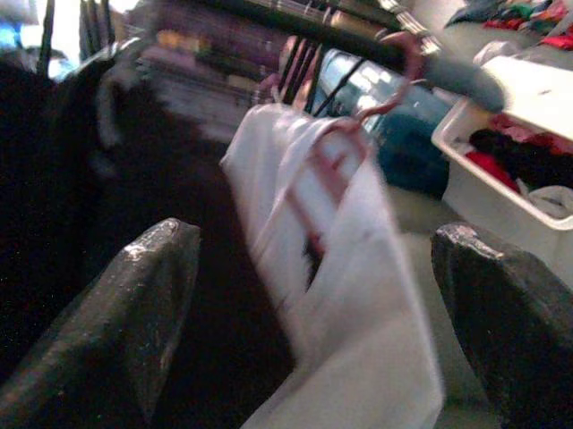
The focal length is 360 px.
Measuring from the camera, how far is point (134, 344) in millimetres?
64

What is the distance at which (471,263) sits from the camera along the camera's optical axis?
0.263 feet

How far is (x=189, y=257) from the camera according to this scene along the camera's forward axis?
8.8cm

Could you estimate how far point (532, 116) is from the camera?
0.624m

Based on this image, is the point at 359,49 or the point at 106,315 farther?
the point at 359,49

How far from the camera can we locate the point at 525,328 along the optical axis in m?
0.065

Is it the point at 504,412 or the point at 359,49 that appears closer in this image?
the point at 504,412

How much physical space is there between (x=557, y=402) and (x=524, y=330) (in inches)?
0.48

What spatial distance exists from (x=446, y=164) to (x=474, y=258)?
30.63 inches

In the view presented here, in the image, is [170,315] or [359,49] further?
[359,49]

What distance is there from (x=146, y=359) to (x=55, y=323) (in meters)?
0.017

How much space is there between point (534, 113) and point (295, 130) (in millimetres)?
516

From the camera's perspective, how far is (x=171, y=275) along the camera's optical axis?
0.254ft

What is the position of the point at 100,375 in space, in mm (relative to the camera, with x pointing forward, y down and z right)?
(57, 26, -29)

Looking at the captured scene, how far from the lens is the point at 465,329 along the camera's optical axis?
0.085 meters

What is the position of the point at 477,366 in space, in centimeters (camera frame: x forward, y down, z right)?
(8.1, 3.5, 4.2)

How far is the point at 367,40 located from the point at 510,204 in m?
0.548

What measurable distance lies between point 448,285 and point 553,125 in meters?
0.640

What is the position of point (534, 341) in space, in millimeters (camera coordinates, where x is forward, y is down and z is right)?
(64, 23, 44)

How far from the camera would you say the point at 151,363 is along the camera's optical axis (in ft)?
0.229

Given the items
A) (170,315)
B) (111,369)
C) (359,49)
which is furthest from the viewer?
(359,49)

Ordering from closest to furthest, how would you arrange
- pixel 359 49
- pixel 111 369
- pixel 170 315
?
pixel 111 369
pixel 170 315
pixel 359 49

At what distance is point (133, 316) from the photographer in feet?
0.207
